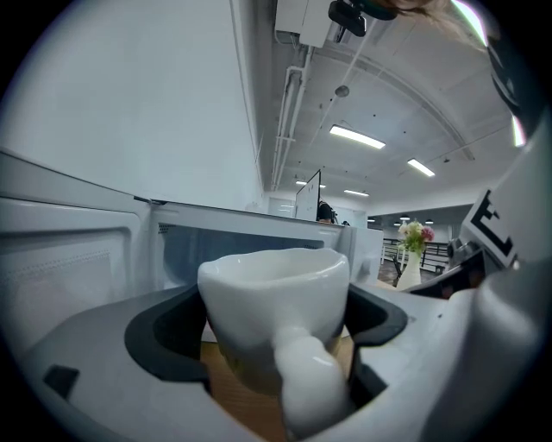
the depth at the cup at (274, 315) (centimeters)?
5.0 centimeters from the camera.
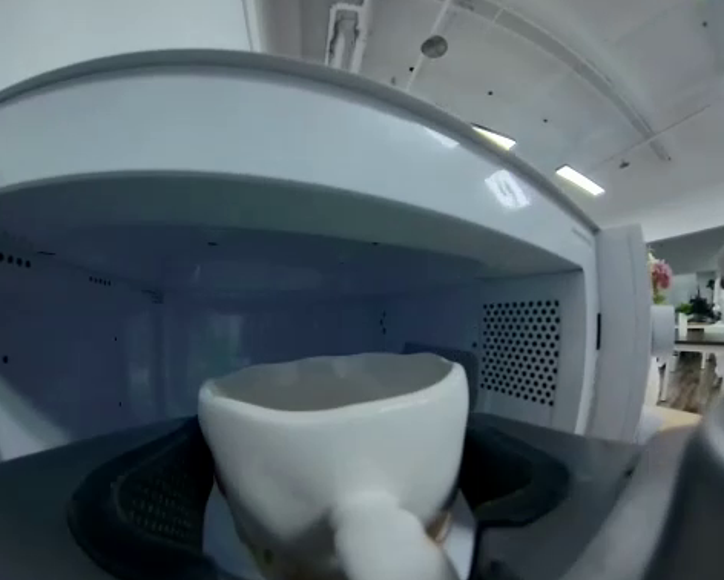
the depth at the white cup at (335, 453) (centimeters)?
4.5 centimeters from the camera.
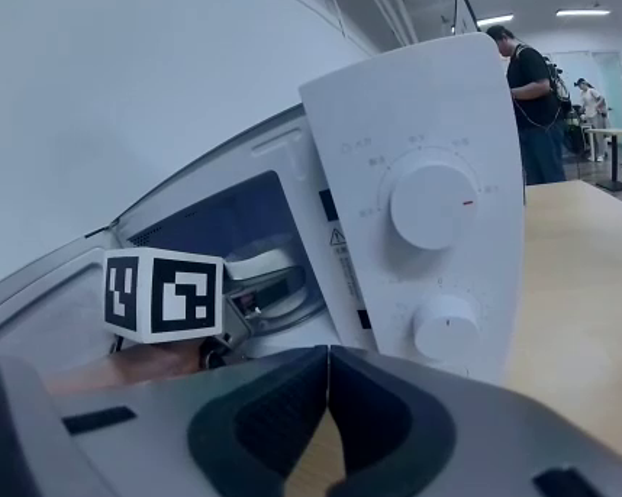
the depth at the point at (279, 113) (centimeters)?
12.9 centimeters from the camera.
